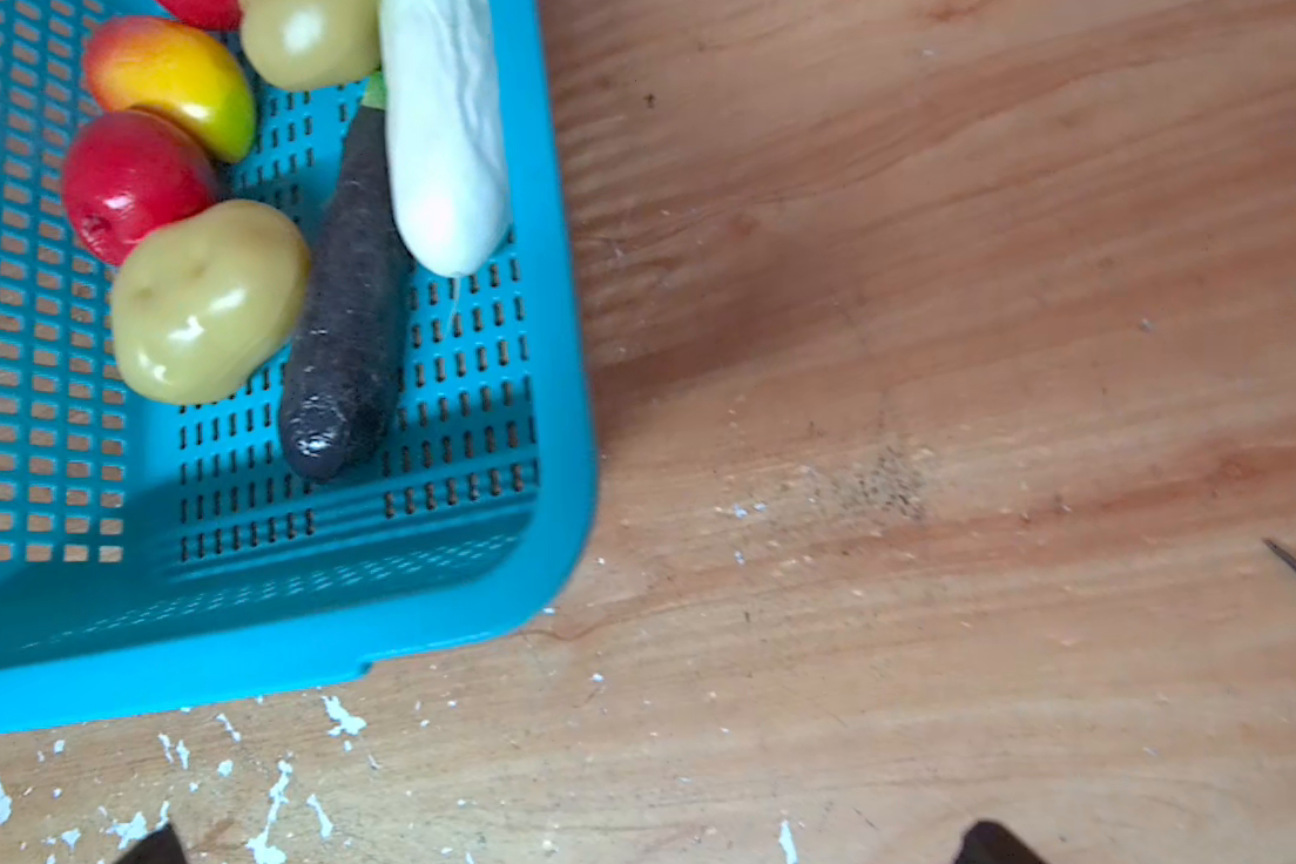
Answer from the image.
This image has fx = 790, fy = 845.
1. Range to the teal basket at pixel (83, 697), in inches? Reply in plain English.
The teal basket at pixel (83, 697) lies at roughly 8.2 inches from the camera.
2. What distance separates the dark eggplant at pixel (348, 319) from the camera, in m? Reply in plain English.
In this image, the depth of the dark eggplant at pixel (348, 319) is roughly 0.288 metres.
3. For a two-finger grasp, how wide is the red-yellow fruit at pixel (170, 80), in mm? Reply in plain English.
A grasp on the red-yellow fruit at pixel (170, 80) requires a jaw opening of about 39 millimetres.
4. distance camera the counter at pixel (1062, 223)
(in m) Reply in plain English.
The counter at pixel (1062, 223) lies at roughly 0.251 metres from the camera.
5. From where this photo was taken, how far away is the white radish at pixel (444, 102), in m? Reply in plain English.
The distance from the camera to the white radish at pixel (444, 102) is 0.275 metres.
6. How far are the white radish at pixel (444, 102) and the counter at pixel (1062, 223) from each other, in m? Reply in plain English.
The straight-line distance between the white radish at pixel (444, 102) and the counter at pixel (1062, 223) is 0.207 metres.
